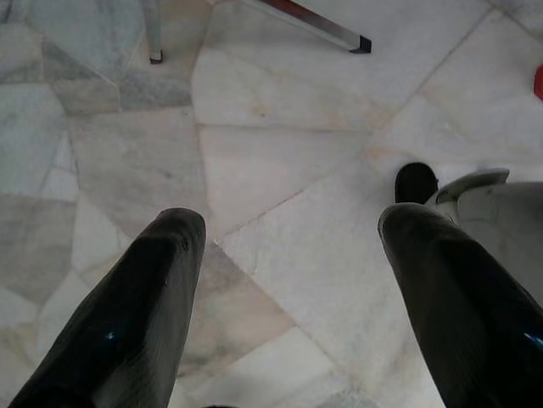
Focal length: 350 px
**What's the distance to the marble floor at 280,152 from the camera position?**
65.0 centimetres

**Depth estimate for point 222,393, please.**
73.3 centimetres

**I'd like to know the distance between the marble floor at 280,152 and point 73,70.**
48.6 centimetres

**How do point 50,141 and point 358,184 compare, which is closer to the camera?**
point 358,184

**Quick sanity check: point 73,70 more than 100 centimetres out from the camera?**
no

